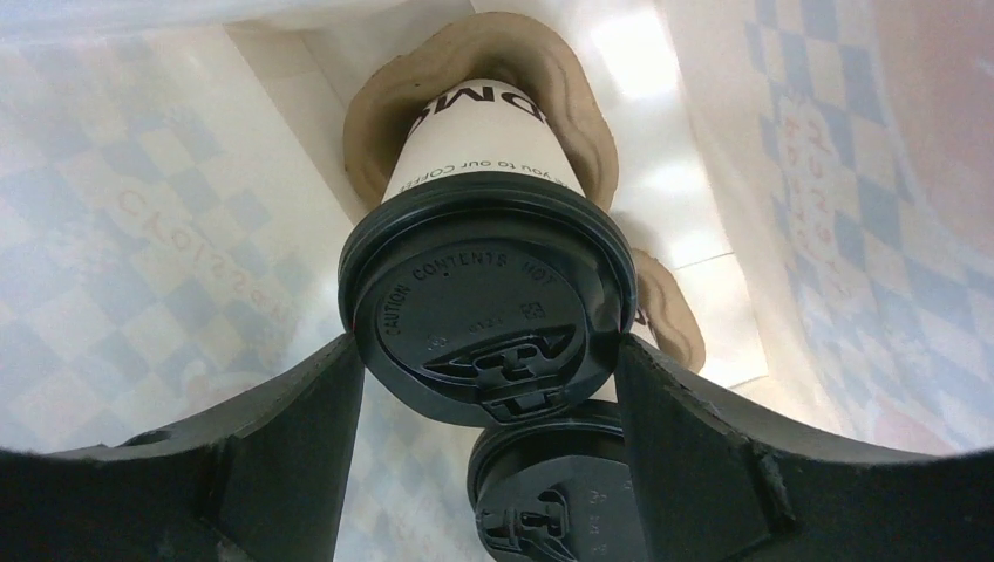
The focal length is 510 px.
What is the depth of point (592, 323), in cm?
14.0
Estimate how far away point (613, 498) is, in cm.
17.8
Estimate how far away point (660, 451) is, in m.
0.11
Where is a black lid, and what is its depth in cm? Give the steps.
Location: (488, 269)
Endpoints: (340, 304), (634, 293)
Apparent size = sqrt((634 - 340)**2 + (304 - 293)**2) = 294 px
Real size ~ 8.3 cm
Distance from the camera = focal length * real size / apparent size = 510 * 8.3 / 294 = 14.4 cm
